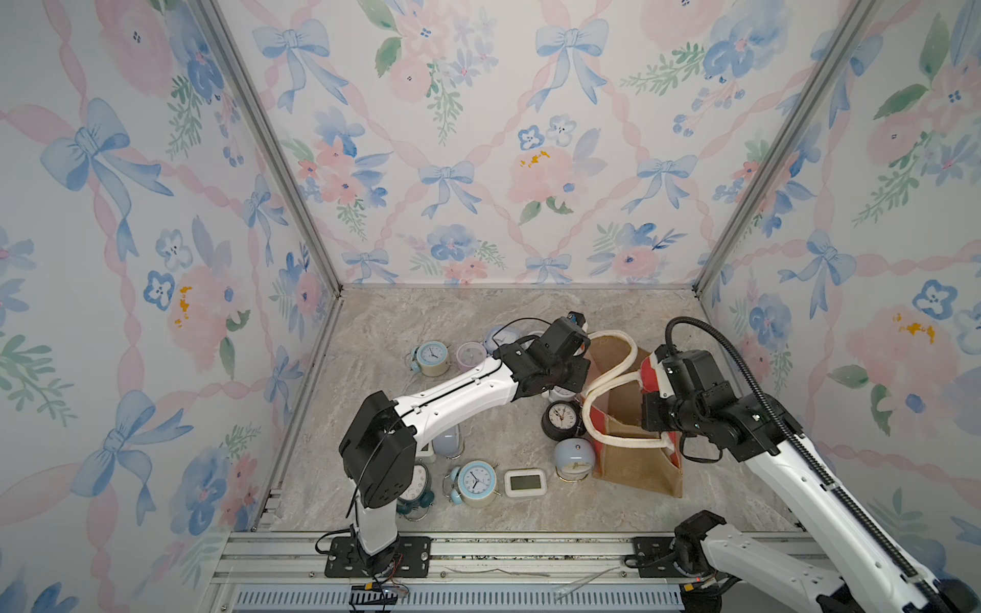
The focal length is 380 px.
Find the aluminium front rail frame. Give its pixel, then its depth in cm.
(471, 561), 76.4 cm
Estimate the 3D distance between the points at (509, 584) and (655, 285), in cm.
96.9
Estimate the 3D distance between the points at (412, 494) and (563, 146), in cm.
87.3
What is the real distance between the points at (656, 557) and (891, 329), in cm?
58.7
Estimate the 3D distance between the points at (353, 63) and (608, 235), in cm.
76.7
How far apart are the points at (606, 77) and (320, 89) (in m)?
0.618
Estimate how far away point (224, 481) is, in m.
0.767
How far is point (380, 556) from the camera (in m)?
0.650
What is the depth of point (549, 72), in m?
0.812
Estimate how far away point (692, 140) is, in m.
0.913
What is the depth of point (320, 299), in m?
1.207
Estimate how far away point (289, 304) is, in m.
1.022
